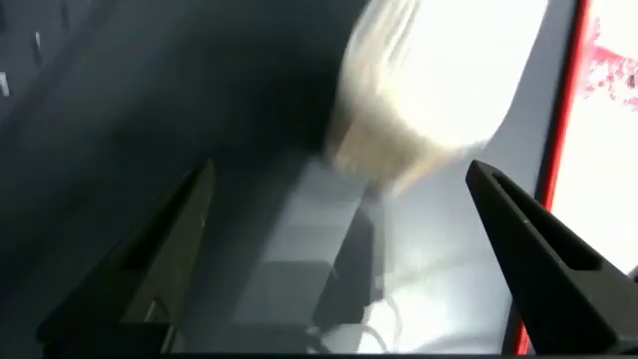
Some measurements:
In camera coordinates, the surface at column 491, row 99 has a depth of 11.2 centimetres.
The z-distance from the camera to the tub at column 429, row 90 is 10.6 centimetres.
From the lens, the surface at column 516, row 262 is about 9.5 centimetres away.
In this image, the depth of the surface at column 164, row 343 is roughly 6.2 centimetres.
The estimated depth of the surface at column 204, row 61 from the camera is 20.6 centimetres.
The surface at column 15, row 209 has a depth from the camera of 17.1 centimetres.
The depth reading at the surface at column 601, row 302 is 6.9 centimetres.
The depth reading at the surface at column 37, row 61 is 18.4 centimetres.
